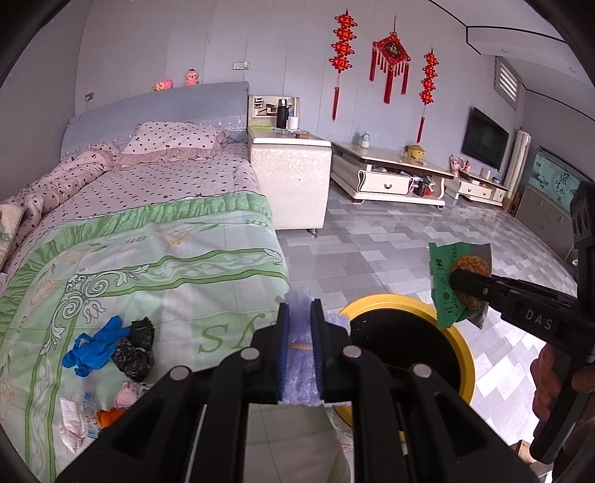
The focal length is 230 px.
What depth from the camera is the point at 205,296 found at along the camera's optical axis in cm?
38.6

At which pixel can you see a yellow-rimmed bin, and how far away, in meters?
(461,349), 0.301 meters

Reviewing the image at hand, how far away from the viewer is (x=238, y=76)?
5.401ft

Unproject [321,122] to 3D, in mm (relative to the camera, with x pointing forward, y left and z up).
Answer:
(2118, -252, 1378)

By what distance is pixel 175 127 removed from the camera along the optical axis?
4.421 ft

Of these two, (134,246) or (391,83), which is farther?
(391,83)

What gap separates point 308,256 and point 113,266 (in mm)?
1027

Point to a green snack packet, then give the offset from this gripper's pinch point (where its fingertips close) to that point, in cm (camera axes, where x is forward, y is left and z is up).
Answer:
(446, 286), offset (3.1, -12.6, 0.7)

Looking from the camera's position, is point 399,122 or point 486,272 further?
point 399,122

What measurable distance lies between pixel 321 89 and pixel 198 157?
1506mm

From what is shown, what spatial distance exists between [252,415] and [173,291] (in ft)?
0.904

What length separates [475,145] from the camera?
2.552 meters

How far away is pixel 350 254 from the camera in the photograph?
136.2cm

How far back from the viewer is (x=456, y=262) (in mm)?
166

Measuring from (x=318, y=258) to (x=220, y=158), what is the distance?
84.9 cm

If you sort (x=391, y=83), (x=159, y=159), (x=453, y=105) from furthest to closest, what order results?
1. (x=453, y=105)
2. (x=391, y=83)
3. (x=159, y=159)

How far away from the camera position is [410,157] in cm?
221.3

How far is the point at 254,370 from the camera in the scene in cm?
7.2

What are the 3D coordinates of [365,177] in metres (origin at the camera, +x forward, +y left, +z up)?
(1.873, -0.595, 0.664)
